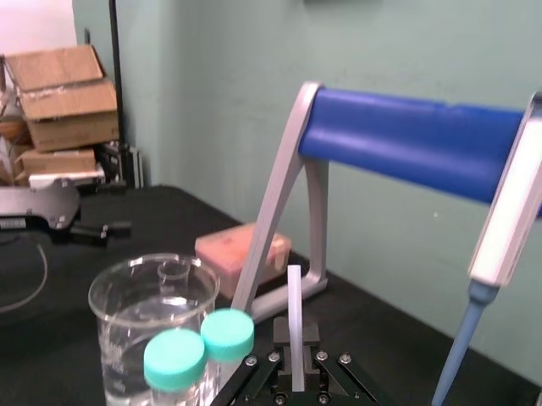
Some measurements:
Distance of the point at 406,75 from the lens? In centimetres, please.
64.5 centimetres
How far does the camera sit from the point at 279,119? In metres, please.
0.927 metres
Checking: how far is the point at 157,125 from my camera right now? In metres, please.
1.516 metres
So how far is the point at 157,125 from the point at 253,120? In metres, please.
0.697 metres
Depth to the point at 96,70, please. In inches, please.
62.8 inches
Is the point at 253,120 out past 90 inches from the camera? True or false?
false
